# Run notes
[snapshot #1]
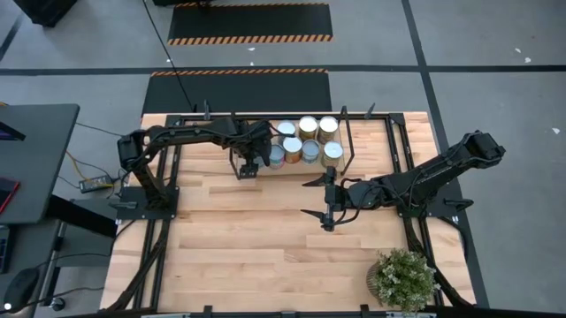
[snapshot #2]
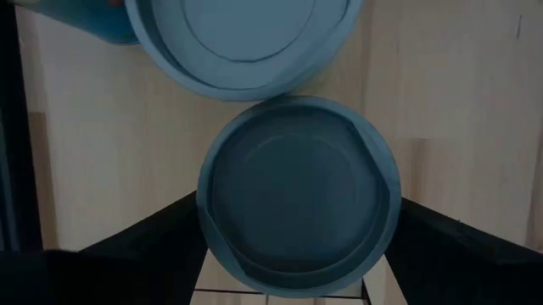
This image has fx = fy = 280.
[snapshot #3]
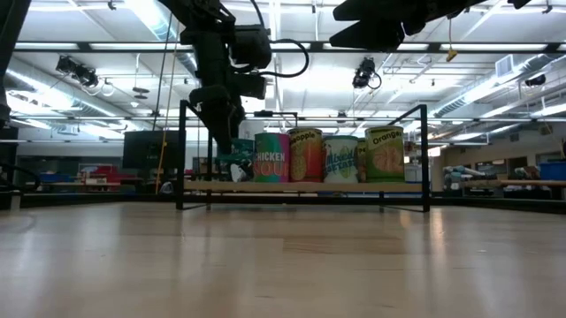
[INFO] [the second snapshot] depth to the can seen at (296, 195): 96mm
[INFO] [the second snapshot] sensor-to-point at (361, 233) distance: 93mm
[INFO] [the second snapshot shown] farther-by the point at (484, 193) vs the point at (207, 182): 91mm
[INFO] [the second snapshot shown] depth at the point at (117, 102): 193mm
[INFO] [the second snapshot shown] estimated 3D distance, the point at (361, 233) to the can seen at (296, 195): 26mm
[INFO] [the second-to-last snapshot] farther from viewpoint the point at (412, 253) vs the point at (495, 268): the point at (412, 253)
